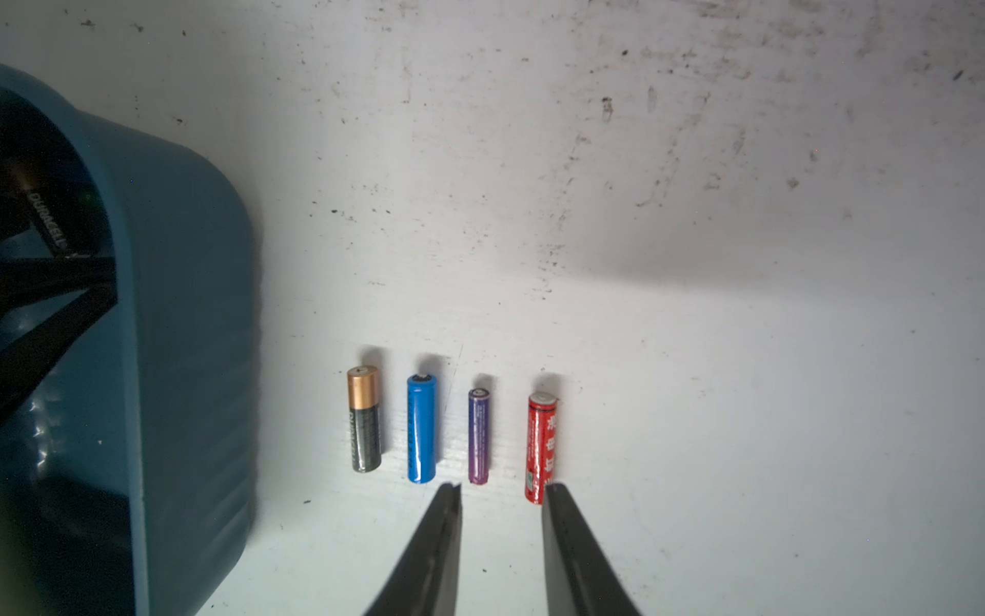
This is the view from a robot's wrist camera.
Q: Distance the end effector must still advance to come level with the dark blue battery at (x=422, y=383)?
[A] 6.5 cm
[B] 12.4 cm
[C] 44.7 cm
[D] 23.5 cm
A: A
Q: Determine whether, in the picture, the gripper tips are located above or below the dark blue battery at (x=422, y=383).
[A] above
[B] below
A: B
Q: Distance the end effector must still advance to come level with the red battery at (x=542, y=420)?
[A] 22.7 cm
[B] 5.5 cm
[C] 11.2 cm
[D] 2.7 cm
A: B
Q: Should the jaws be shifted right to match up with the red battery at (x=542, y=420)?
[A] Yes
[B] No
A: A
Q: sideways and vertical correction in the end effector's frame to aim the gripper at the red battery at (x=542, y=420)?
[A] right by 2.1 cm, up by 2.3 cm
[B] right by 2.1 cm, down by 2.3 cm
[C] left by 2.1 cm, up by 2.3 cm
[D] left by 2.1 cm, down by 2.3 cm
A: B
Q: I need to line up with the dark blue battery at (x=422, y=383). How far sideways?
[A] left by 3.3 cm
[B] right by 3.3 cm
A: A
